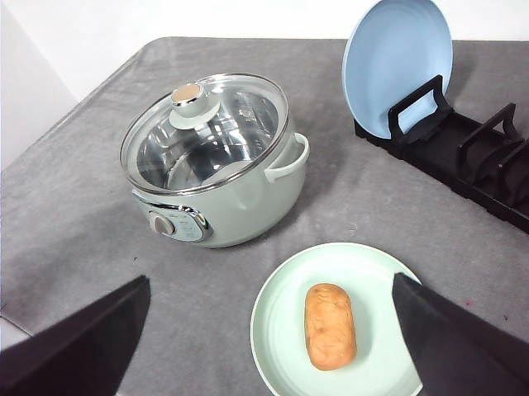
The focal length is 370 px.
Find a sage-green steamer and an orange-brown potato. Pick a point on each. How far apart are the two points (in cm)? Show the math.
Sage-green steamer: at (248, 206), depth ≈ 46.1 cm
Orange-brown potato: at (330, 326), depth ≈ 37.9 cm
Offset across the image ≈ 14.8 cm
Depth offset = 46.1 - 37.9 = 8.2 cm
Total distance = sqrt(offset across the image^2 + depth offset^2) = sqrt(14.8^2 + 8.2^2) = 16.9 cm
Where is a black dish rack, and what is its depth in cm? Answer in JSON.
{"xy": [463, 157], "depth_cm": 48.3}
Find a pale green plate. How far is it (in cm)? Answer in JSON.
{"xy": [281, 322], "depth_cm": 44.1}
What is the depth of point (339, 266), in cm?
46.9
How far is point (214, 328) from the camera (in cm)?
46.5
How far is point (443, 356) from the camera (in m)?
0.095
